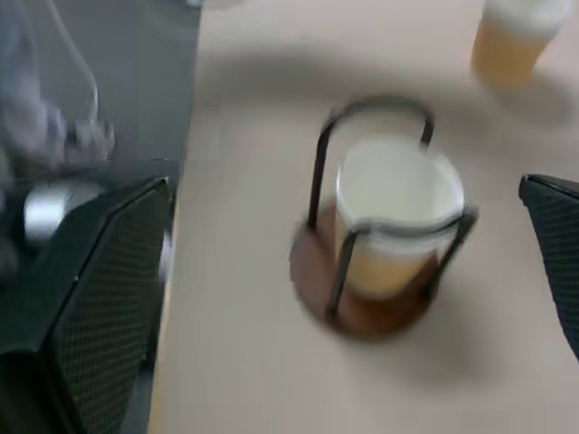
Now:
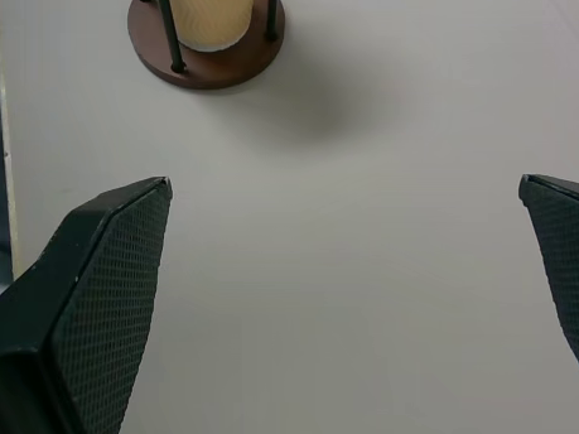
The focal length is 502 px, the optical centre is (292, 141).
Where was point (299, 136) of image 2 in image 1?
[441, 417]
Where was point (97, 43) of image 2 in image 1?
[260, 266]
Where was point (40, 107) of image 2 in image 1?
[200, 325]
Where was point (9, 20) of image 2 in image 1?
[188, 226]
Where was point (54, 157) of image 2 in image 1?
[204, 383]
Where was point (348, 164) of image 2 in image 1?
out of view
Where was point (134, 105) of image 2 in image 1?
[284, 341]
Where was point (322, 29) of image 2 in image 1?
[475, 292]
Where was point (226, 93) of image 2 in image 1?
[372, 347]
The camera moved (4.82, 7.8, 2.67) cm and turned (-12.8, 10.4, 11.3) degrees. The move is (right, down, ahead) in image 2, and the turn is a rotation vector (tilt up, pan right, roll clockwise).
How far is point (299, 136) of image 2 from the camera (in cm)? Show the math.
In image 1: (441, 417)
Lens distortion: small
Corrected for the turn = (441, 417) rotated by (12.8, -10.4, -11.3) degrees = (372, 256)
Parallax in y = 256 - 136 = 120 px
Pixels from centre = 256 - 141 = 115 px
Depth = (focal length * move down - pixels from centre * move ahead) / parallax = (502 * 7.8 - 115 * 2.67) / 120 = (3915.6 - 307.05) / 120 = 3608.55 / 120 = 30.1 cm
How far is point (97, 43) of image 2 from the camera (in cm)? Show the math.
In image 1: (260, 266)
Lens distortion: small
Corrected for the turn = (260, 266) rotated by (12.8, -10.4, -11.3) degrees = (183, 166)
Parallax in y = 166 - 43 = 123 px
Pixels from centre = 166 - 141 = 25 px
Depth = (focal length * move down - pixels from centre * move ahead) / parallax = (502 * 7.8 - 25 * 2.67) / 123 = (3915.6 - 66.75) / 123 = 3848.85 / 123 = 31.3 cm
